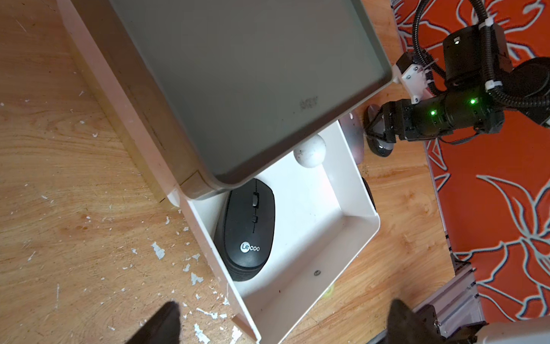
What distance separates pixel [211, 3] from the camera? Roughly is fine. Answer: 6 in
Can you measure pixel [537, 154] to pixel [150, 52]? Roughly is fine. Answer: 29 in
Find the distance between pixel [150, 52] and the camera. Roughly is fine. Answer: 5 in
From the viewpoint of this shot, is pixel [517, 292] under 50 in away? Yes or no? Answer: Yes
